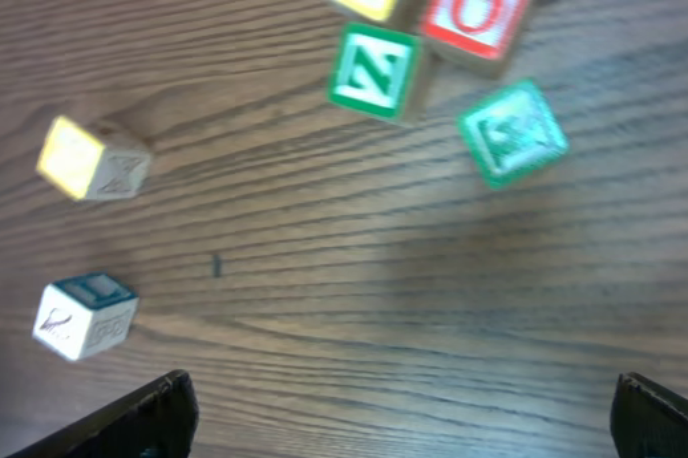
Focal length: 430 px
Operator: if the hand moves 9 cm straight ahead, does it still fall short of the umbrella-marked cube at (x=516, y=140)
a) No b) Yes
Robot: a
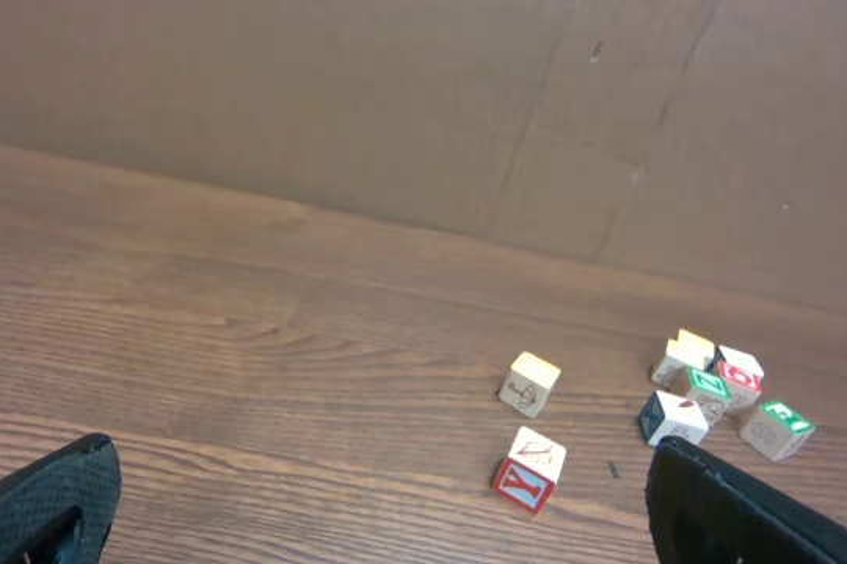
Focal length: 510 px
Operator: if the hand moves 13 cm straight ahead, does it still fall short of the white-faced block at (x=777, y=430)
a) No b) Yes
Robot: b
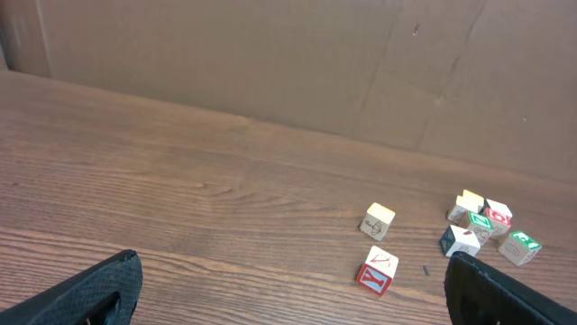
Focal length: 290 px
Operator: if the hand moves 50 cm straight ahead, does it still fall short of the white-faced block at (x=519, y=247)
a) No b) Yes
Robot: a
